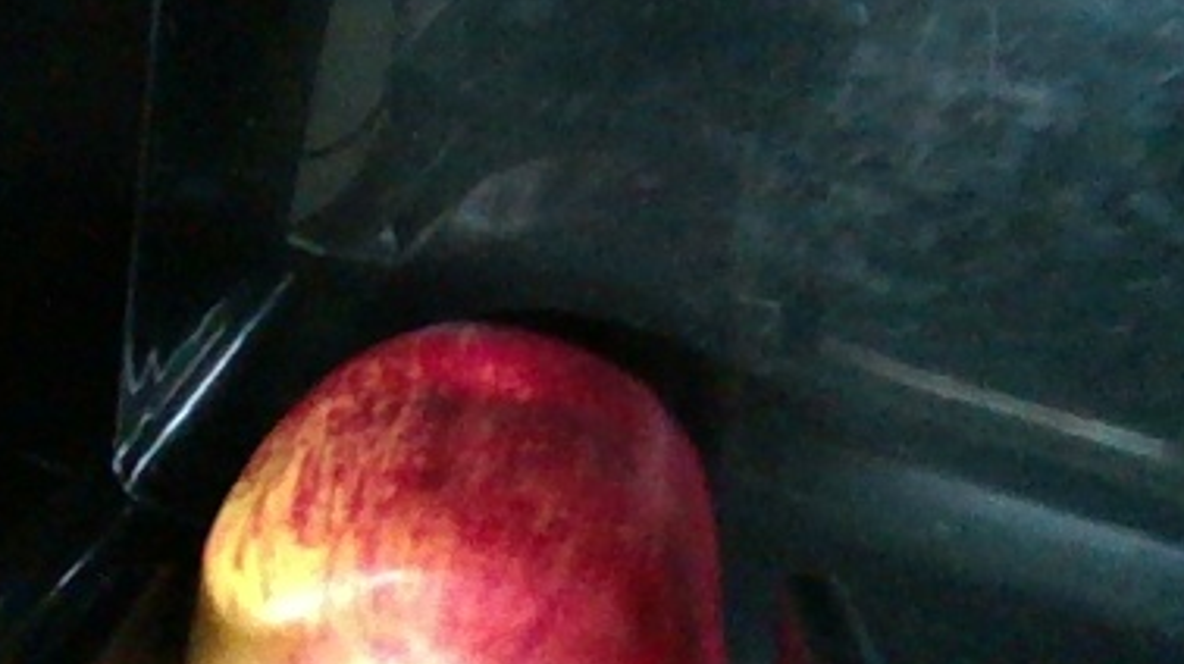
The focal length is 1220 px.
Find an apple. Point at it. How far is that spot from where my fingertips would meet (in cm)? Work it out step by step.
Where the fingertips would meet: at (472, 654), depth ≈ 16.4 cm
Apple: at (446, 634), depth ≈ 13.4 cm
Forward = object depth - fingertip depth = 13.4 - 16.4 = -3.0 cm
Right of the fingertips ≈ -0.1 cm
Down from the fingertips ≈ -1.4 cm
Straight-line distance = √(forward² + right² + down²) = √((-3.0)² + (-0.1)² + (-1.4)²) = 3.3 cm
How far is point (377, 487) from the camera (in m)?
0.142
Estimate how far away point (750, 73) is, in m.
0.166
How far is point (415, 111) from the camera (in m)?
0.177
